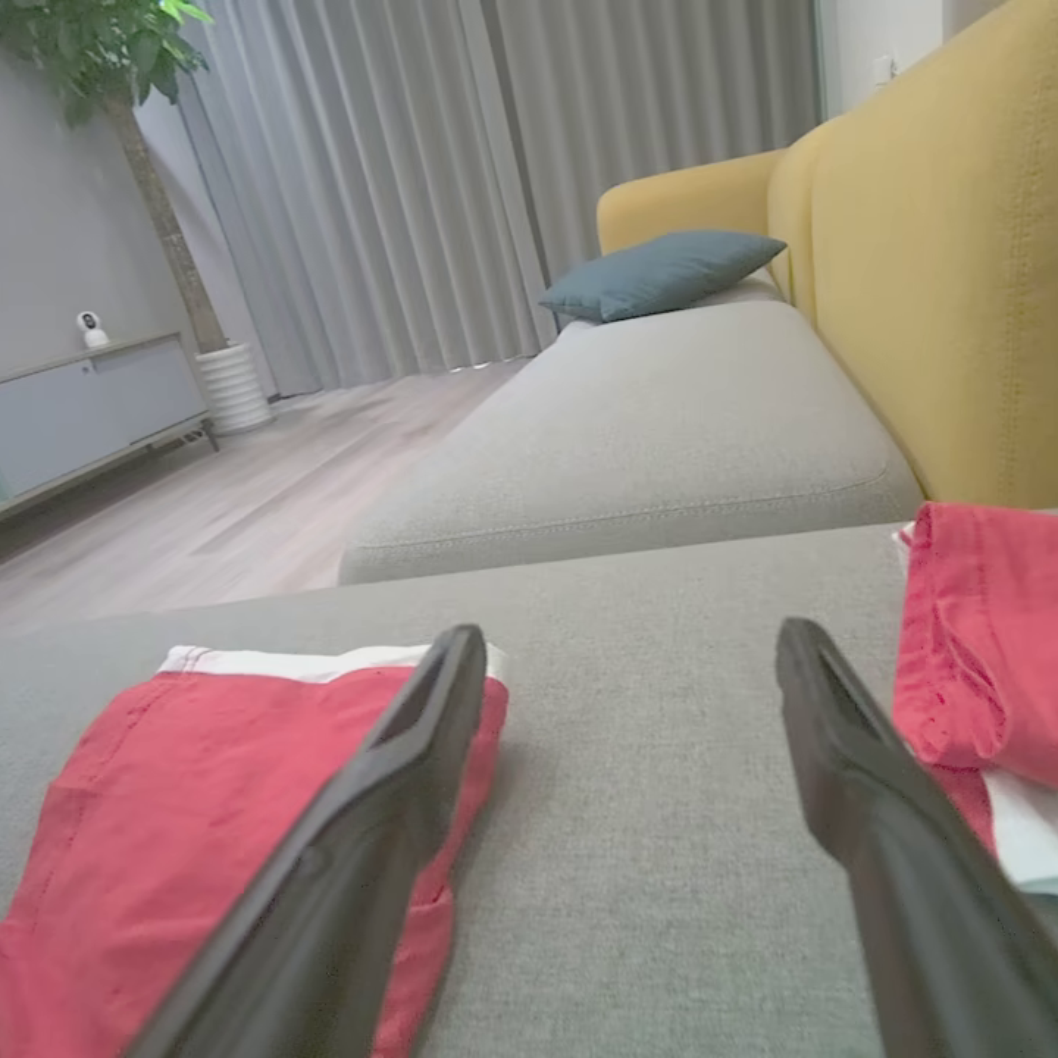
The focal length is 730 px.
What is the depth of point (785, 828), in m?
0.225
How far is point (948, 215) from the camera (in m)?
0.538
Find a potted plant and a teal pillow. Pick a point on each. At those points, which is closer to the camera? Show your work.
Potted plant: at (108, 49), depth ≈ 265.4 cm
Teal pillow: at (675, 269), depth ≈ 163.3 cm
Compare the depths: 163.3 < 265.4
Closer: teal pillow
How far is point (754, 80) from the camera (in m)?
3.151
